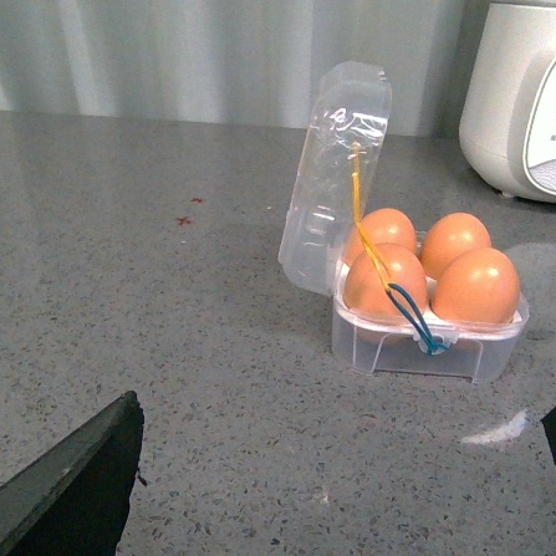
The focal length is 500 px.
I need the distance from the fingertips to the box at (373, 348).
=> 14.6 cm.
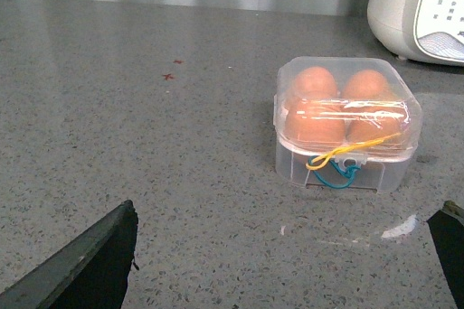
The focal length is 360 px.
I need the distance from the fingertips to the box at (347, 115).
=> 14.9 cm.
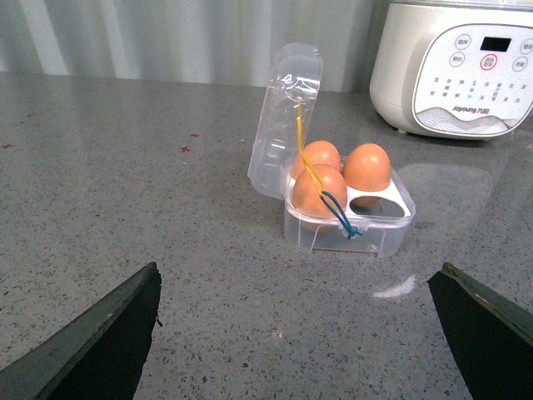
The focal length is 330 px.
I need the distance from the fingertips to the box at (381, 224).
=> 15.1 cm.
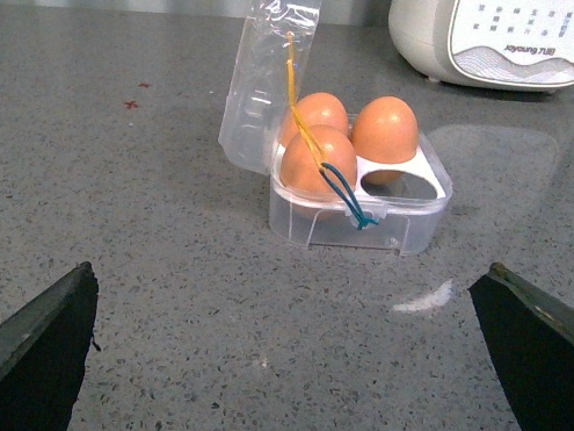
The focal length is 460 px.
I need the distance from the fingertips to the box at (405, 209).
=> 15.1 cm.
